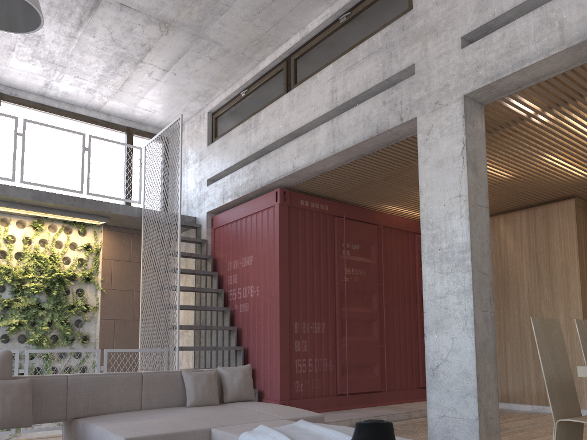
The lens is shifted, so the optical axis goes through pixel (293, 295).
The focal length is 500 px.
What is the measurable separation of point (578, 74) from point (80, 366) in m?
7.69

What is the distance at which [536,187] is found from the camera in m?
7.18

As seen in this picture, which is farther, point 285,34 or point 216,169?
point 216,169

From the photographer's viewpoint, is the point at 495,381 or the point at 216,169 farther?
the point at 216,169

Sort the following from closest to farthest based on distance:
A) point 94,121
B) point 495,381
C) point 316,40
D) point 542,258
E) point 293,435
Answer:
1. point 293,435
2. point 495,381
3. point 316,40
4. point 542,258
5. point 94,121

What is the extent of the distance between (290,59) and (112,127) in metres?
3.77

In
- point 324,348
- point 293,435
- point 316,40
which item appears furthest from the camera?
point 324,348

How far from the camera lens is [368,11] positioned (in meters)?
5.72

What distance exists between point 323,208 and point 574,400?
4721mm

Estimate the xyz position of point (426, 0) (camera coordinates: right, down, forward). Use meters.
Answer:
(1.30, -2.90, 4.94)

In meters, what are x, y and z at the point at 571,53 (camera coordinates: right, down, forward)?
(2.16, -1.88, 3.90)

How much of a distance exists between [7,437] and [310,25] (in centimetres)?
719

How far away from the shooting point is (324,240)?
24.2 feet

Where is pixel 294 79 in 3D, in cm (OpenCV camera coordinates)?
(1, -290, 673)

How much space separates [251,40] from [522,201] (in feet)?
15.5

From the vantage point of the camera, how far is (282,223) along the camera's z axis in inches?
271

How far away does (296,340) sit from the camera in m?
6.89

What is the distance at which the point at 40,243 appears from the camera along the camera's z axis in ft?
26.7

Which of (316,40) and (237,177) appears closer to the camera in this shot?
(316,40)

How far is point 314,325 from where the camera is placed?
23.4ft

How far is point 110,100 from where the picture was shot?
836 cm

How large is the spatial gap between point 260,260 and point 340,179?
159 centimetres

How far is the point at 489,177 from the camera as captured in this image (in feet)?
22.2
